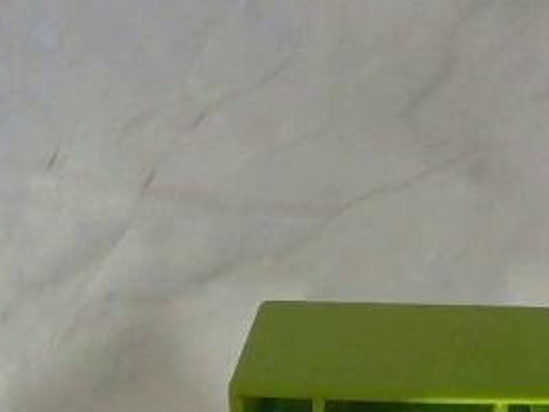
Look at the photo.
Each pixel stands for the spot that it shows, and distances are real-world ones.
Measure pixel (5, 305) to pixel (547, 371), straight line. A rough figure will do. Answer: Going straight from pixel (5, 305) to pixel (547, 371) covers 10 cm.
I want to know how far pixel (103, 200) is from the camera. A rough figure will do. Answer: The depth at pixel (103, 200) is 13 cm.
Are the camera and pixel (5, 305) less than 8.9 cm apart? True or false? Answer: false
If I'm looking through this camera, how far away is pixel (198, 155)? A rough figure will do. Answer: The distance from the camera to pixel (198, 155) is 13 cm.
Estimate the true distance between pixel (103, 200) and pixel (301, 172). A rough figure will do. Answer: Measured point to point, pixel (103, 200) and pixel (301, 172) are 3 cm apart.
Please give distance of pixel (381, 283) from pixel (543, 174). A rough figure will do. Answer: The vector from pixel (381, 283) to pixel (543, 174) has a length of 3 cm.
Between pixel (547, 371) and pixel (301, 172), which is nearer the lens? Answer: Out of pixel (301, 172) and pixel (547, 371), closest to the camera is pixel (547, 371).
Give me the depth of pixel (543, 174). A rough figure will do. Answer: Measured from the camera, pixel (543, 174) is 12 cm away.
